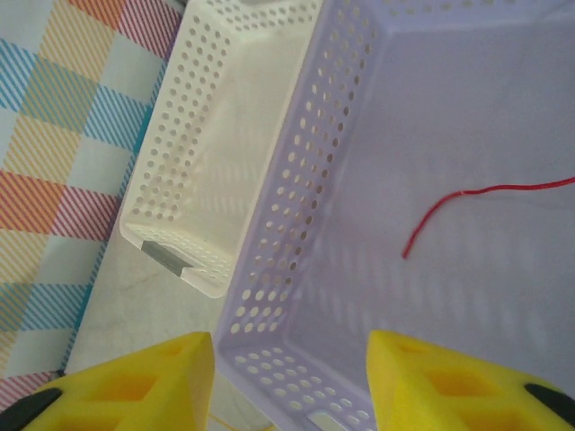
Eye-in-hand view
Question: After a quarter turn to the left, which edge would the grey strip at (153, 249) be closer to, the bottom or top?
Answer: bottom

Question: Which half of the photo should I crop off to keep the grey strip at (153, 249), right or left?
Answer: right

